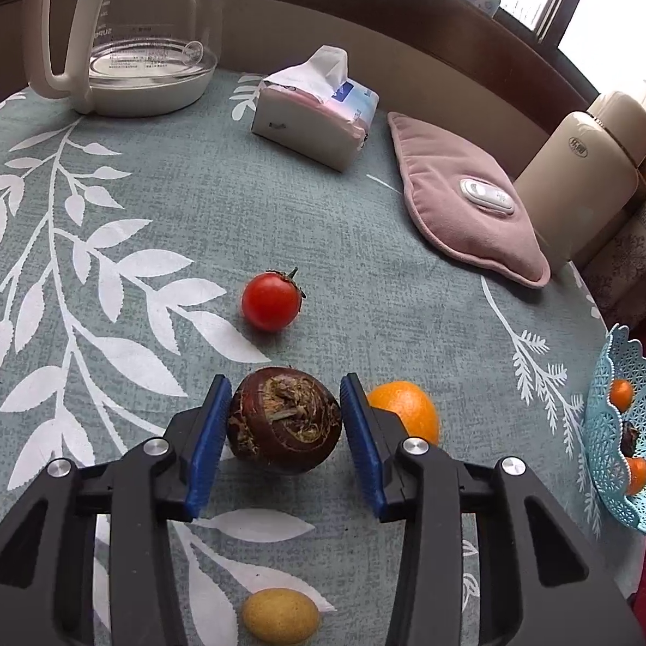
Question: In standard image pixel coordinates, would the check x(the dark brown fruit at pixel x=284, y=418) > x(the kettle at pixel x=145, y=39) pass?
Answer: Yes.

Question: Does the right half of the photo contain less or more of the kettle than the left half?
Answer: Less.

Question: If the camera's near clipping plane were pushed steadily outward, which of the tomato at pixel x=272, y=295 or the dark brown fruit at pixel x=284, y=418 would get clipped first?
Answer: The dark brown fruit.

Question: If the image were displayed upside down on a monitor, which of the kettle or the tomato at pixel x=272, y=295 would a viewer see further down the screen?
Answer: The kettle.

